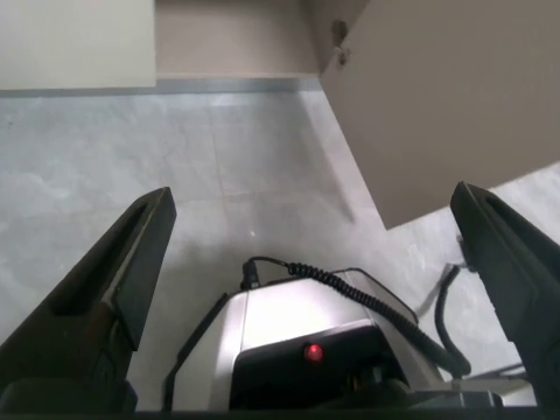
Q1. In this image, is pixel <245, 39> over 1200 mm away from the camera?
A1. No.

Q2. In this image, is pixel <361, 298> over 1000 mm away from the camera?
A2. No.

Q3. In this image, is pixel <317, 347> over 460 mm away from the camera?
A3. Yes.

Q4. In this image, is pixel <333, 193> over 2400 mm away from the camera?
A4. No.

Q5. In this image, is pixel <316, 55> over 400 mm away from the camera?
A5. Yes.

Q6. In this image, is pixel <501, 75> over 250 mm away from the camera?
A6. Yes.

